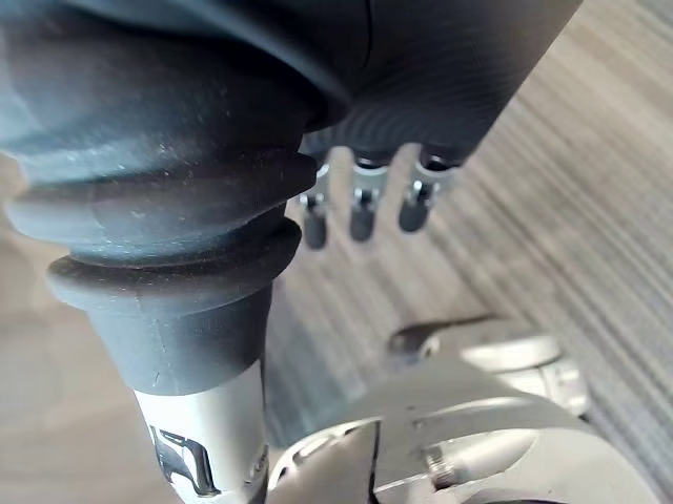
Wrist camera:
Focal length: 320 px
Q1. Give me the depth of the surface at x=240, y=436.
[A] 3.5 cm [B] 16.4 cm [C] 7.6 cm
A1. C

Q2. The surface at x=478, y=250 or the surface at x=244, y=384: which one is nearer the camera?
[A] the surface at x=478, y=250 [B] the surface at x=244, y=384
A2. B

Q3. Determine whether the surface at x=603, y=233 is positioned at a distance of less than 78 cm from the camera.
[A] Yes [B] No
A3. A

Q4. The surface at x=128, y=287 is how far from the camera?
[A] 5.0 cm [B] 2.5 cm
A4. A

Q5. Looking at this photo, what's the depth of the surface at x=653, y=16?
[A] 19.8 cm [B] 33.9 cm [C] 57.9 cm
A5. C

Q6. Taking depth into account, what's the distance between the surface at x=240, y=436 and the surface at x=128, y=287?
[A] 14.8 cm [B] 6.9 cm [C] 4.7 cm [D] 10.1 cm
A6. C

